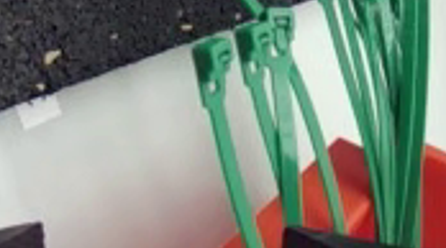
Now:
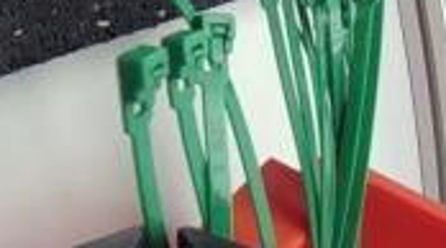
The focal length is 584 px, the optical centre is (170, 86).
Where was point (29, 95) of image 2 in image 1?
[125, 91]
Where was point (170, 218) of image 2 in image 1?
[253, 200]
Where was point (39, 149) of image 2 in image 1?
[135, 138]
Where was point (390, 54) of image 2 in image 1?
out of view
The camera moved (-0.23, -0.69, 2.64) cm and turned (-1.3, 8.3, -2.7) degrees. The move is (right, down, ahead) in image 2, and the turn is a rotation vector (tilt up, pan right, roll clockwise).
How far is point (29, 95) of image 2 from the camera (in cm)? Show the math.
In image 1: (125, 91)
Lens distortion: small
Corrected for the turn = (125, 91) rotated by (1.3, -8.3, 2.7) degrees = (38, 73)
Parallax in y = 73 - 95 = -22 px
Pixels from centre = 73 - 86 = -13 px
Depth = (focal length * move down - pixels from centre * move ahead) / parallax = (584 * (-0.69) - (-13) * 2.64) / (-22) = (-402.96 - (-34.32)) / (-22) = -368.64 / (-22) = 16.8 cm
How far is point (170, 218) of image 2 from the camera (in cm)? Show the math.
In image 1: (253, 200)
Lens distortion: small
Corrected for the turn = (253, 200) rotated by (1.3, -8.3, 2.7) degrees = (163, 187)
Parallax in y = 187 - 218 = -31 px
Pixels from centre = 187 - 86 = 101 px
Depth = (focal length * move down - pixels from centre * move ahead) / parallax = (584 * (-0.69) - 101 * 2.64) / (-31) = (-402.96 - 266.64) / (-31) = -669.6 / (-31) = 21.6 cm
